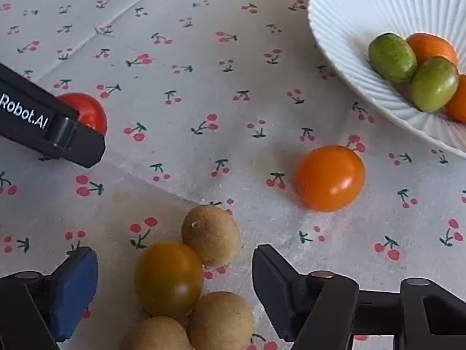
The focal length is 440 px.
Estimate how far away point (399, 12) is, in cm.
30.1
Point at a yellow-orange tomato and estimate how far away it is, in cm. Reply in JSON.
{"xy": [329, 175], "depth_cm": 19.9}
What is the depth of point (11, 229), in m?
0.208
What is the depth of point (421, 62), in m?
0.244
